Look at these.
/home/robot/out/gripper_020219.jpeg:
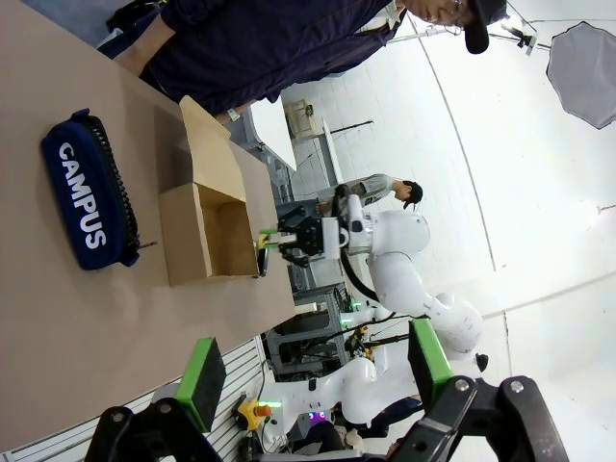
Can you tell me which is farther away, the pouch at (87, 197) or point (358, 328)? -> Point (358, 328).
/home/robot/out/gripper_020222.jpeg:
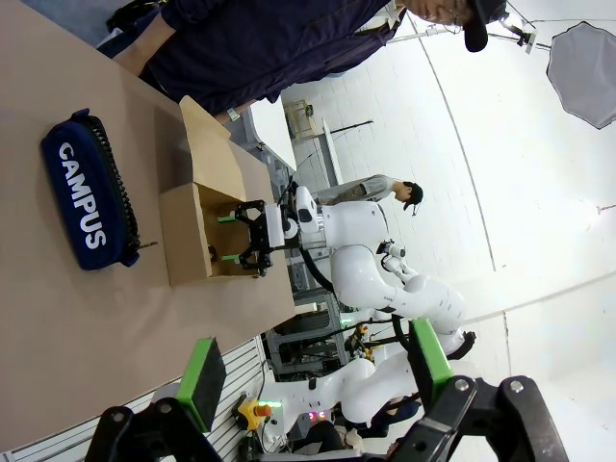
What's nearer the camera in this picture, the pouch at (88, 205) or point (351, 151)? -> The pouch at (88, 205).
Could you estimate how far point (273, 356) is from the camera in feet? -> 9.2 feet.
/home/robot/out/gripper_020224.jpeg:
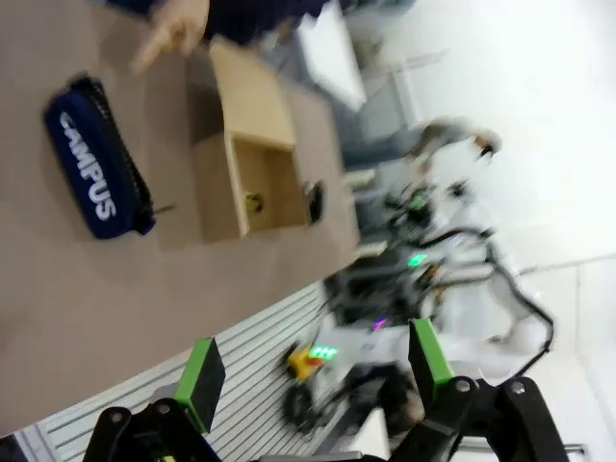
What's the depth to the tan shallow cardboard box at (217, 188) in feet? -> 1.9 feet.
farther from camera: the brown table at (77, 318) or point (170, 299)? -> Point (170, 299).
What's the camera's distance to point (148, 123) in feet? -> 1.7 feet.
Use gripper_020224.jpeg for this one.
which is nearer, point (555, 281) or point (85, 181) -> Point (85, 181).
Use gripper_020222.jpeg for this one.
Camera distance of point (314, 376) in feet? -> 9.1 feet.
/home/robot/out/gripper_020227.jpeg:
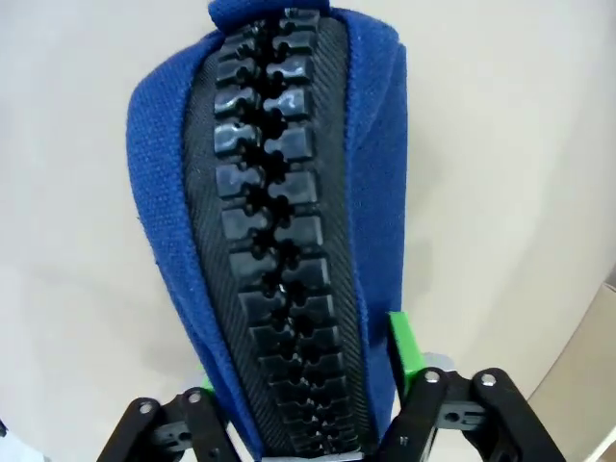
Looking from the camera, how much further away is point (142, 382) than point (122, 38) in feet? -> 0.2 feet.
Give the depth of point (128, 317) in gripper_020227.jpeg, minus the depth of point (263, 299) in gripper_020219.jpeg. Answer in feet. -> -2.8 feet.
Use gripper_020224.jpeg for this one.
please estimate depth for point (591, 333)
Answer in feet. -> 10.1 feet.
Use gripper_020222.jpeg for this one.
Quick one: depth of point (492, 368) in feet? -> 12.0 feet.
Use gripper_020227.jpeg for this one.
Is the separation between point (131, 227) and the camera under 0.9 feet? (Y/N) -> Y.
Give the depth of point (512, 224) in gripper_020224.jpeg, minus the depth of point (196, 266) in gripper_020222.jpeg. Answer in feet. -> 9.7 feet.
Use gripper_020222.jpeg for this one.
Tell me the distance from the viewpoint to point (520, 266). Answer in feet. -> 12.0 feet.
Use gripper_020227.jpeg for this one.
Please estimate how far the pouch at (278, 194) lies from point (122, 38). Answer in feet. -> 0.4 feet.
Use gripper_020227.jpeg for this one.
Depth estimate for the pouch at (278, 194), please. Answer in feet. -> 0.2 feet.
